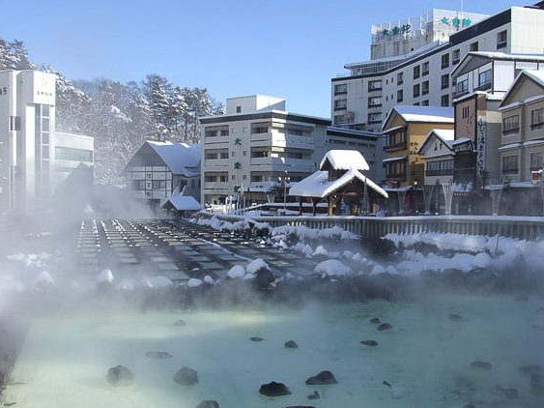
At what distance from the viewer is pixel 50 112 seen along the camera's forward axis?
135 feet

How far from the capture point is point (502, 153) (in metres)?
31.3

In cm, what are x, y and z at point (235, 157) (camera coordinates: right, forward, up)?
(-375, 5367, 479)

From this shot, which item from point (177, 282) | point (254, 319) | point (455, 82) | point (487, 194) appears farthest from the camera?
point (455, 82)

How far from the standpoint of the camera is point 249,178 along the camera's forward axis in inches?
2072

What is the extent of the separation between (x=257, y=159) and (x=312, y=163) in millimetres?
6105

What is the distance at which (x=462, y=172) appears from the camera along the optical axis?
3382 cm

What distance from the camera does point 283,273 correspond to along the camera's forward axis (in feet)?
56.6

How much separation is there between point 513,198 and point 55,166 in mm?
35876

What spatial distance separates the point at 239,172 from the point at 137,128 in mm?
17350

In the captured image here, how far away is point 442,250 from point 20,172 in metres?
32.3

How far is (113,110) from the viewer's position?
56245 millimetres

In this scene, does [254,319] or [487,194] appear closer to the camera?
[254,319]

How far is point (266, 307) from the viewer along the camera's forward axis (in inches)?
516

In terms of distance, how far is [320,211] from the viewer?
1491 inches

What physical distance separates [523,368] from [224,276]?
914cm

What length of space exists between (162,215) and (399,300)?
47.1 metres

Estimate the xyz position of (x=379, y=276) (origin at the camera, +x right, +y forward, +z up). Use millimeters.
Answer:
(3031, 14738, -2034)

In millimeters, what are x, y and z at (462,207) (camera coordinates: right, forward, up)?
(12239, 33446, -219)

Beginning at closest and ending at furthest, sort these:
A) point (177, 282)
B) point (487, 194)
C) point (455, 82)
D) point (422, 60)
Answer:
point (177, 282), point (487, 194), point (455, 82), point (422, 60)

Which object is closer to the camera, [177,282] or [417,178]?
[177,282]

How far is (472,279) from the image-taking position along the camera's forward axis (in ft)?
49.2
